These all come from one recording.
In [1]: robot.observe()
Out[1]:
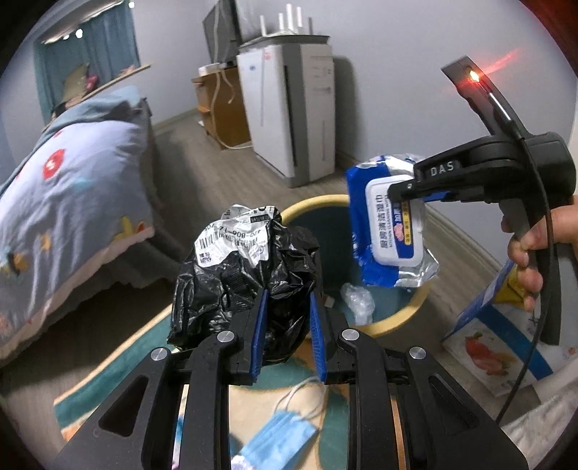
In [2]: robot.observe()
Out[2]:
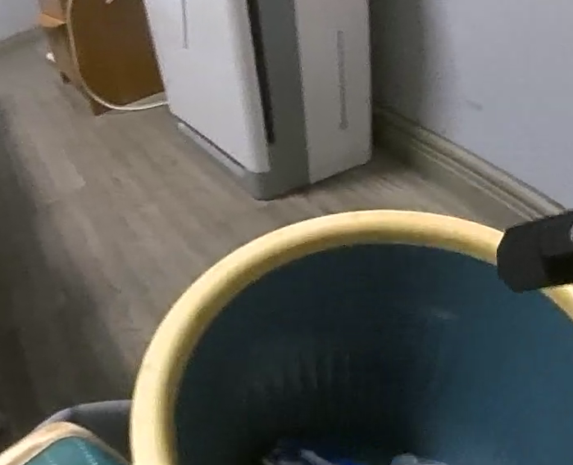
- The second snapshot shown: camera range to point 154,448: 192 mm
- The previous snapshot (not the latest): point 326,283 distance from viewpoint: 529 mm
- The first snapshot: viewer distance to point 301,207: 385 mm
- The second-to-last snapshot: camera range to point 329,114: 744 mm
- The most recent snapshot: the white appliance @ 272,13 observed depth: 656 mm
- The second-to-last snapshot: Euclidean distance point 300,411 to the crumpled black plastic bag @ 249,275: 190 mm
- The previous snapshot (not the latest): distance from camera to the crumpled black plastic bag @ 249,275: 123 mm
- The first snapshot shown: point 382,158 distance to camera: 216 mm
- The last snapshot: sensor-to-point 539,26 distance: 557 mm
